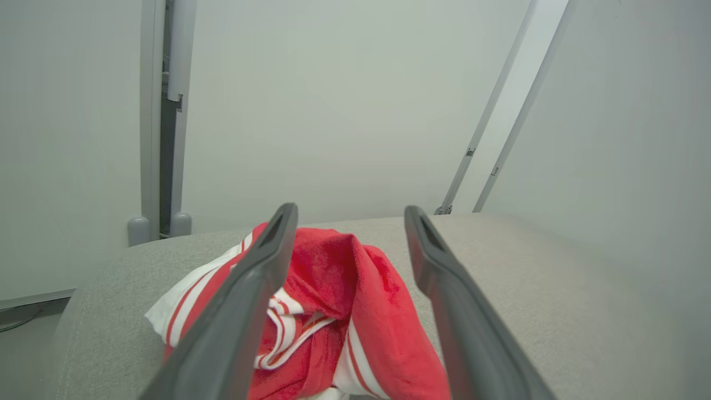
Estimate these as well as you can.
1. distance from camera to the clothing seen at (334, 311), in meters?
It's about 0.203 m away.
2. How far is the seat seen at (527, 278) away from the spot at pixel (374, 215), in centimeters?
The distance is about 61.6 cm.
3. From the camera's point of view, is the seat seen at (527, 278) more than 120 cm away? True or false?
False
